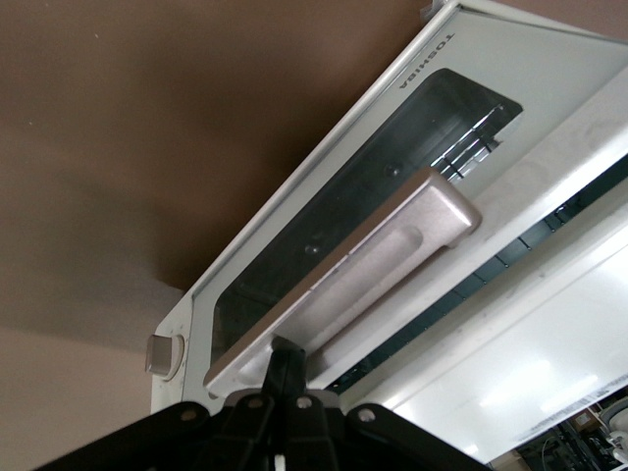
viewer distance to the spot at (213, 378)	16.4cm.
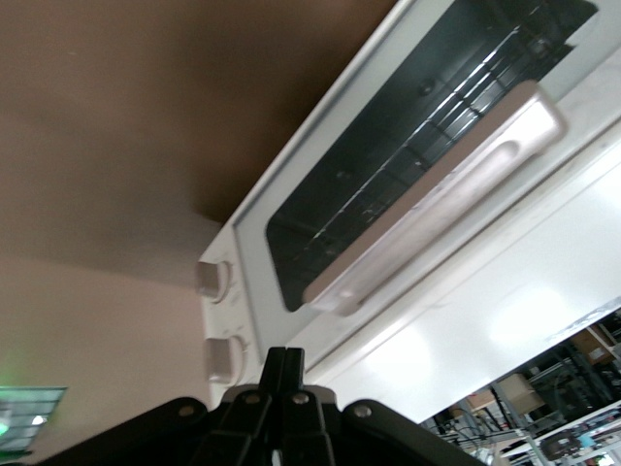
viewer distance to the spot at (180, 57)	26.1cm.
